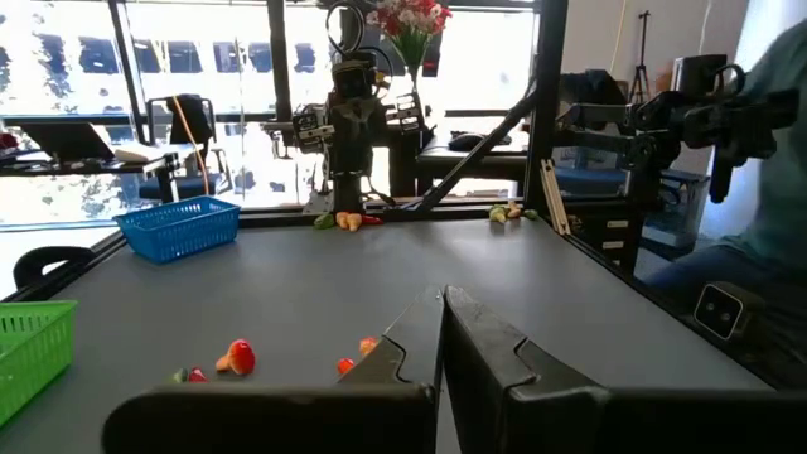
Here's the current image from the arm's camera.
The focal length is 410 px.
sideways alignment to the green basket near 40,341 = left by 12.1in
up/down move to align with the green basket near 40,341 (tool frame) = down by 5.5in
the green basket near 40,341 forward distance from tips along the gripper's axis = 7.1in
